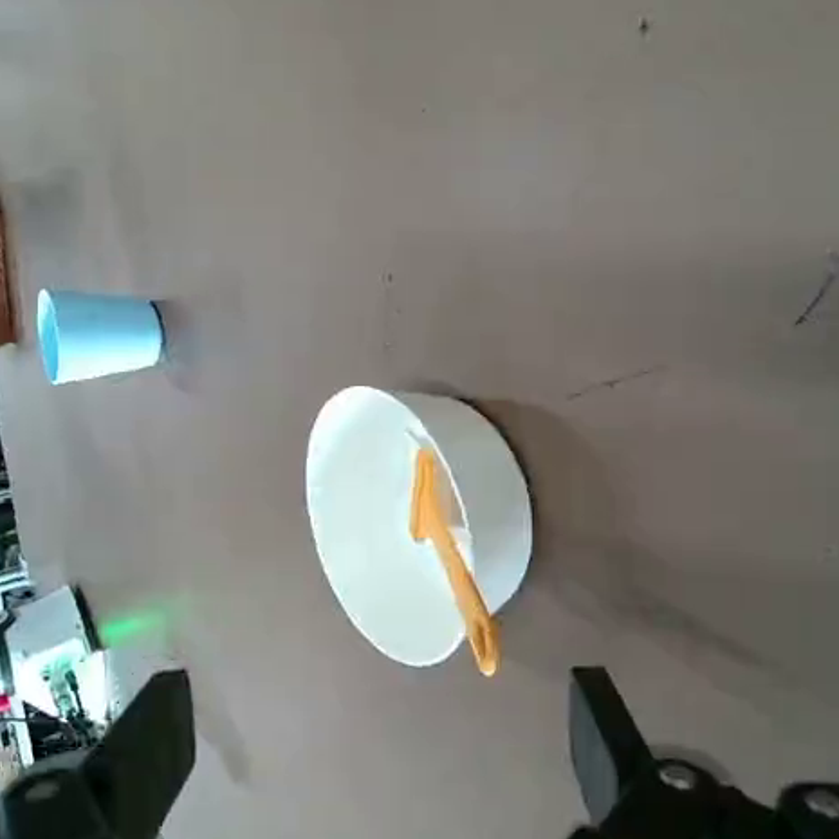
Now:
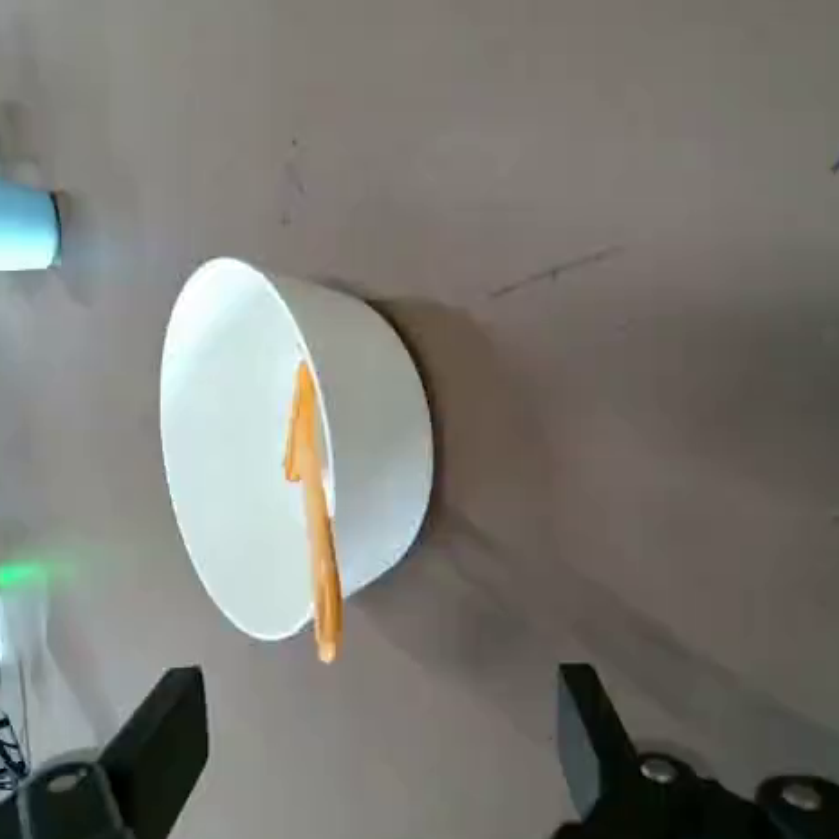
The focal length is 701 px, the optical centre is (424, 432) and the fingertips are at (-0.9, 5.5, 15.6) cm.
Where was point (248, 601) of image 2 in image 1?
[397, 637]
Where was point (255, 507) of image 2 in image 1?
[389, 563]
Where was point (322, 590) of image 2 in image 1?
[478, 627]
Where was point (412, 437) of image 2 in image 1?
[515, 505]
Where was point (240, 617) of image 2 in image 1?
[393, 651]
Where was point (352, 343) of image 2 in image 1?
[468, 440]
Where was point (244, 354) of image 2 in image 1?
[369, 447]
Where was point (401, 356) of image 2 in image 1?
[499, 443]
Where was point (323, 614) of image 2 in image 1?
[483, 644]
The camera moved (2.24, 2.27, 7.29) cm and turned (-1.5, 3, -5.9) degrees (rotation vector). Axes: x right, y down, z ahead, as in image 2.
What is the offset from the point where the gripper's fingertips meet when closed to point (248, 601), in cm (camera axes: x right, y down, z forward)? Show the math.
In image 1: (397, 637)
Lens distortion: small
Corrected for the turn = (397, 637) rotated by (1.5, -3, 5.9) degrees = (341, 612)
Parallax in x = 341 - 248 = 93 px
Pixels from centre = 341 - 424 = -83 px
Depth = (focal length * move right - pixels from centre * move ahead) / parallax = (701 * 2.24 - (-83) * 7.29) / 93 = (1570.24 - (-605.07)) / 93 = 2175.31 / 93 = 23.4 cm
Right of the camera = (x - centre x) * depth / focal length = (248 - 424) * 23.4 / 701 = -5.9 cm
Down from the camera = (y - centre y) * depth / focal length = (601 - 432) * 23.4 / 701 = 5.6 cm
Offset = (right, down, depth) - fingertips = (-5.9, 5.6, 23.4) - (-0.9, 5.5, 15.6) = (-5.0, 0.1, 7.8) cm
Is that point where the fingertips would close? no
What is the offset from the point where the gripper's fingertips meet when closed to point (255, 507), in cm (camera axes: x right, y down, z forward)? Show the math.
In image 1: (389, 563)
Lens distortion: small
Corrected for the turn = (389, 563) rotated by (1.5, -3, 5.9) degrees = (340, 538)
Parallax in x = 340 - 255 = 85 px
Pixels from centre = 340 - 424 = -84 px
Depth = (focal length * move right - pixels from centre * move ahead) / parallax = (701 * 2.24 - (-84) * 7.29) / 85 = (1570.24 - (-612.36)) / 85 = 2182.6 / 85 = 25.7 cm
Right of the camera = (x - centre x) * depth / focal length = (255 - 424) * 25.7 / 701 = -6.2 cm
Down from the camera = (y - centre y) * depth / focal length = (507 - 432) * 25.7 / 701 = 2.7 cm
Offset = (right, down, depth) - fingertips = (-6.2, 2.7, 25.7) - (-0.9, 5.5, 15.6) = (-5.3, -2.8, 10.1) cm
Is that point where the fingertips would close? no
